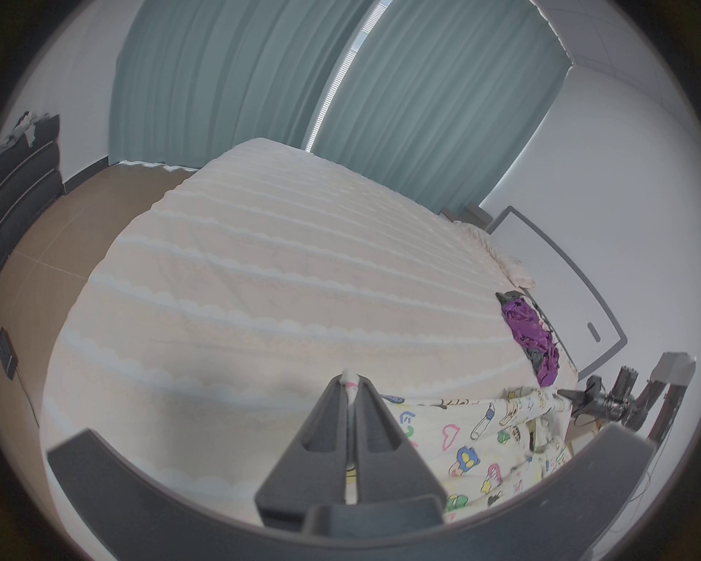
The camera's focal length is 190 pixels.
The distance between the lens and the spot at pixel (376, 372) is 212 millimetres.
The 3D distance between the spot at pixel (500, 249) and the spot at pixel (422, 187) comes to 837 millimetres.
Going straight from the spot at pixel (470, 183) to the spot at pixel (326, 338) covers 2083 millimetres.
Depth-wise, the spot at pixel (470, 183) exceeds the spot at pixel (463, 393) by 1309 millimetres.
